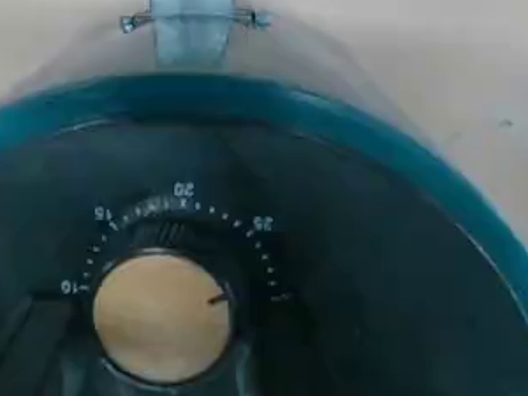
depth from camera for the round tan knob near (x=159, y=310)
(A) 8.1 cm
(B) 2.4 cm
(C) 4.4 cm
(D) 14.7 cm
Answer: D
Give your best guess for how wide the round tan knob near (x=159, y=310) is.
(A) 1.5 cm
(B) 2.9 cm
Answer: B
